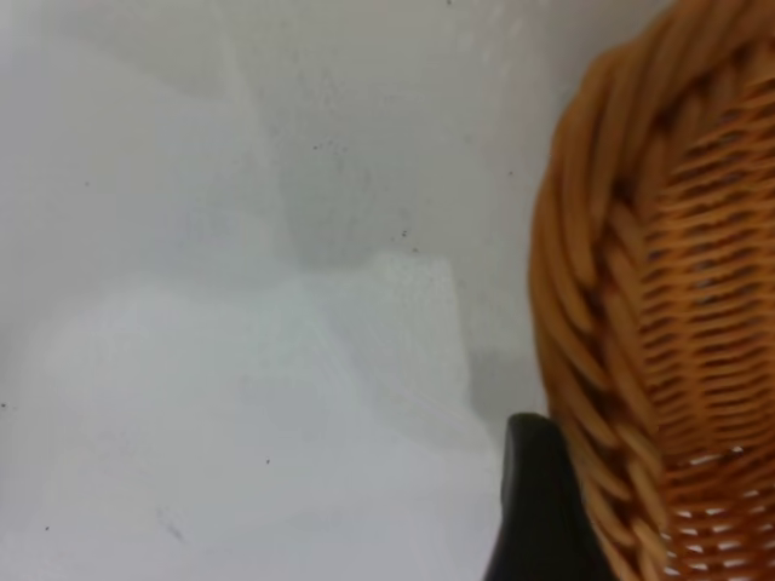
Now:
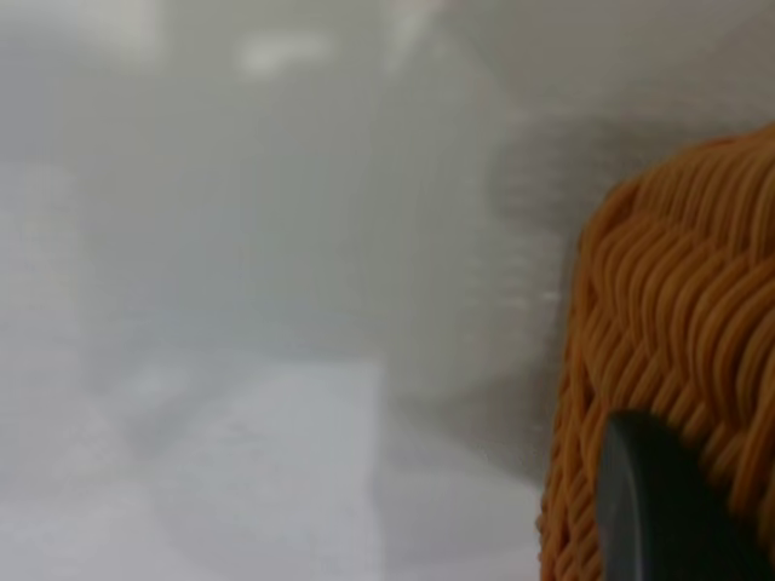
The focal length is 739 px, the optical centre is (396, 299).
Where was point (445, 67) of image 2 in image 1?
out of view
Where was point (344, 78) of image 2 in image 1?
out of view
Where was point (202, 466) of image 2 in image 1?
[381, 284]
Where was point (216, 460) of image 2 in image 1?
[394, 281]
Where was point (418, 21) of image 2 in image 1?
out of view
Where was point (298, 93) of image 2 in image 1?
out of view
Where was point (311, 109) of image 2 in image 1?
out of view
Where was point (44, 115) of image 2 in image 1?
out of view
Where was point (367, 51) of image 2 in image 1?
out of view
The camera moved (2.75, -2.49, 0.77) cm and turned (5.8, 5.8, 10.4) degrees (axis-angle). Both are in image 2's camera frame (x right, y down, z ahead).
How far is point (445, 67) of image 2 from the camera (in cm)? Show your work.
In image 1: out of view, so can't triangulate
Depth ≈ 17.8 cm
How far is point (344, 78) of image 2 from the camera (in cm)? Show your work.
In image 1: out of view, so can't triangulate
Depth ≈ 17.2 cm
